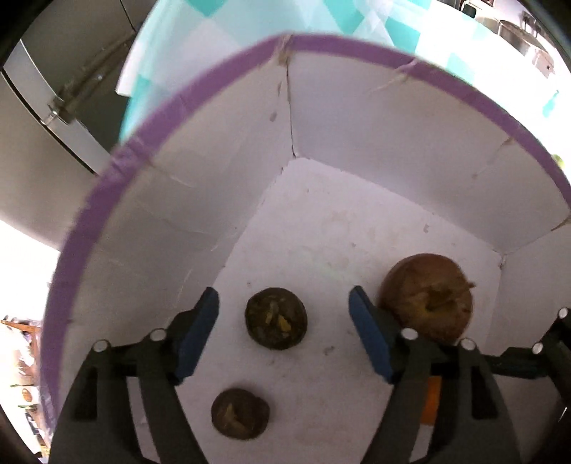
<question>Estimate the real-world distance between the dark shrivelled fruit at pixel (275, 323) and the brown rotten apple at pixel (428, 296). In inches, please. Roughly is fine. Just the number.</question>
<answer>3</answer>
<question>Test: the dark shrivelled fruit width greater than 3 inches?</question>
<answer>No</answer>
